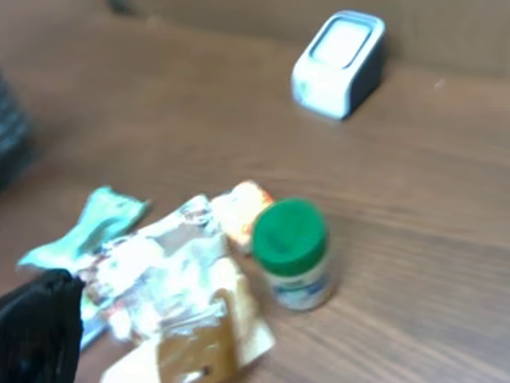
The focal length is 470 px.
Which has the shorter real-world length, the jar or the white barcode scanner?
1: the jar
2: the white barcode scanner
1
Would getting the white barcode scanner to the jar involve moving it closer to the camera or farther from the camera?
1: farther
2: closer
2
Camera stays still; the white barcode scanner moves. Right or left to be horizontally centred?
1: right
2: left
2
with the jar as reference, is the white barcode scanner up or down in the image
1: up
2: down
1
